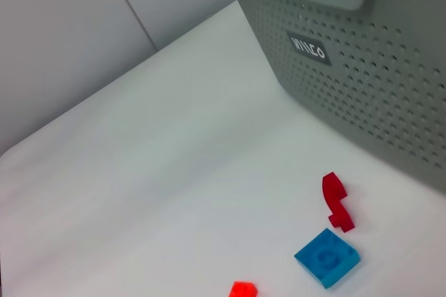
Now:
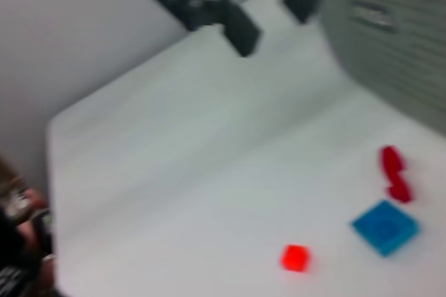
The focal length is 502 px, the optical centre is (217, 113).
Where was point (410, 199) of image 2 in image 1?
[352, 226]
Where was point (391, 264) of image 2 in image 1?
[335, 296]
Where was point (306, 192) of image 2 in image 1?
[253, 222]
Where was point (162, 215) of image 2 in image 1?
[110, 251]
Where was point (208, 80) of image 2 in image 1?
[157, 105]
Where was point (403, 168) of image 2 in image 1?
[345, 195]
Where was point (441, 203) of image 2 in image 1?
[381, 230]
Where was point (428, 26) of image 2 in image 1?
[358, 60]
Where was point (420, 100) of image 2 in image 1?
[358, 127]
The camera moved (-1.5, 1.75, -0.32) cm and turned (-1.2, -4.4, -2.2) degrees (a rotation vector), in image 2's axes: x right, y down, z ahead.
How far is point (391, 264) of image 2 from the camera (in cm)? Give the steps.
Same point in image 1: (335, 296)
Lens distortion: small
With the camera's turn undone = (335, 296) rotated by (1.2, 4.4, 2.2) degrees = (368, 293)
Shift in y = 293 − 264 = 29 px
Pixels from centre = 293 − 113 = 180 px
Depth = (focal length × move down − pixels from centre × move ahead) ÷ shift = (502 × 1.75 − 180 × (-0.32)) ÷ 29 = (878.5 − (-57.6)) ÷ 29 = 936.1 ÷ 29 = 32.3 cm
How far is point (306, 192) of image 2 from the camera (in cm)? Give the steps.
Same point in image 1: (253, 222)
Lens distortion: small
With the camera's turn undone = (253, 222) rotated by (1.2, 4.4, 2.2) degrees = (288, 214)
Shift in y = 214 − 192 = 22 px
Pixels from centre = 214 − 113 = 101 px
Depth = (focal length × move down − pixels from centre × move ahead) ÷ shift = (502 × 1.75 − 101 × (-0.32)) ÷ 22 = (878.5 − (-32.32)) ÷ 22 = 910.82 ÷ 22 = 41.4 cm
